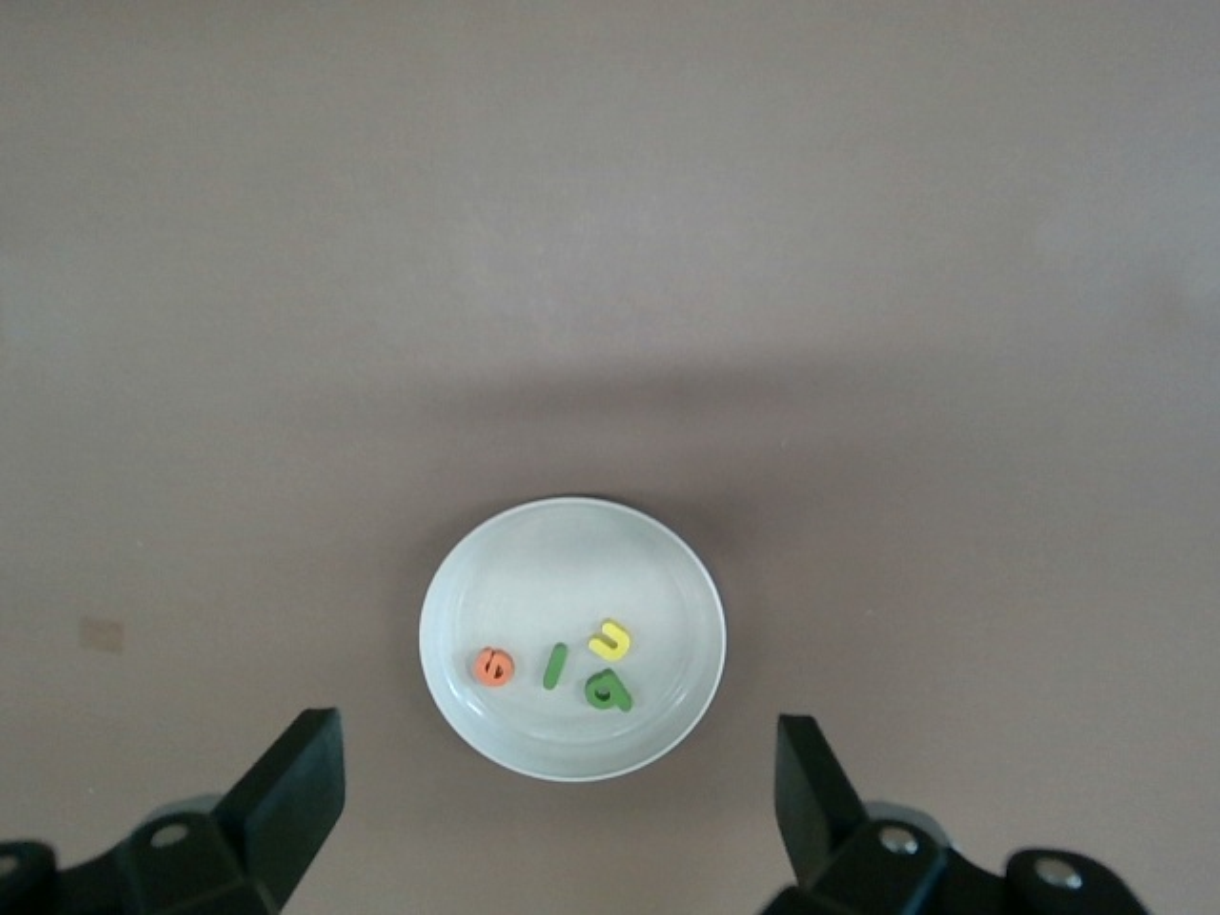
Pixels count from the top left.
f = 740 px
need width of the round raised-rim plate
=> approx. 19.9 cm
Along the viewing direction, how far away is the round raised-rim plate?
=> approx. 49.0 cm
